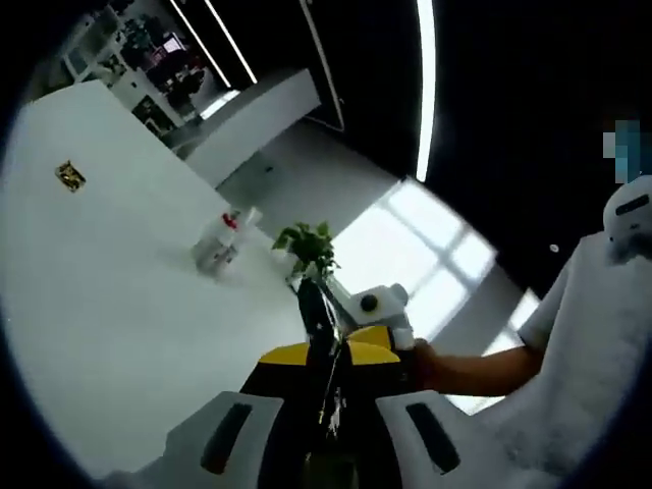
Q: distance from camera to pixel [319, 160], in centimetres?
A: It's about 332 cm away.
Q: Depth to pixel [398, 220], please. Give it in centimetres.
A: Close to 272 cm.
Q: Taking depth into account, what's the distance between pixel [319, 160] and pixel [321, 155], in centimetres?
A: About 12 cm.
